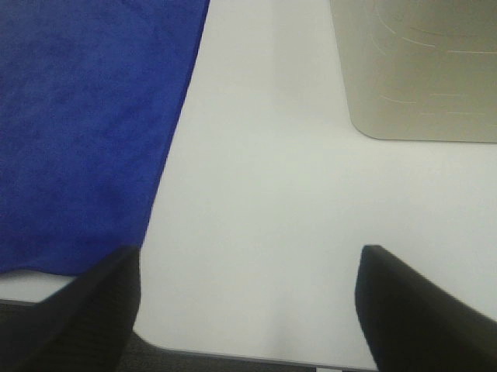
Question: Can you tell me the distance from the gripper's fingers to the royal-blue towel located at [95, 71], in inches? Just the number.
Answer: 16.2

